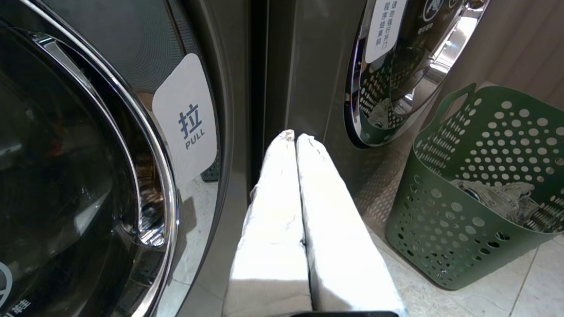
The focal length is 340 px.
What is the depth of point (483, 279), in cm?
77.8
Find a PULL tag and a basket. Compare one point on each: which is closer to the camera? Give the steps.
PULL tag: pixel (185, 117), depth ≈ 23.5 cm
Basket: pixel (449, 225), depth ≈ 62.0 cm
Comparison: 23.5 < 62.0
Closer: PULL tag
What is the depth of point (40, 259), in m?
0.21
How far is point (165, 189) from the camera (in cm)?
25.9
